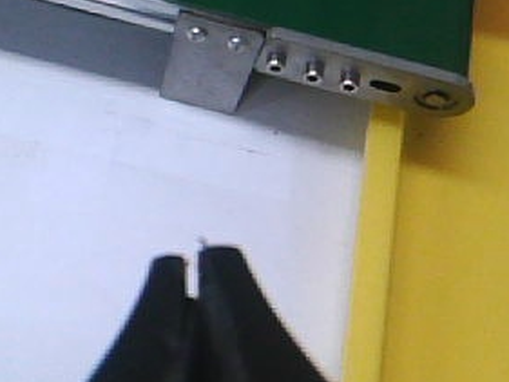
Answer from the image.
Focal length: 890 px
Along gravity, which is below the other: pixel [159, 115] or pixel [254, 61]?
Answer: Pixel [159, 115]
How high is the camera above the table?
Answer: 0.342 m
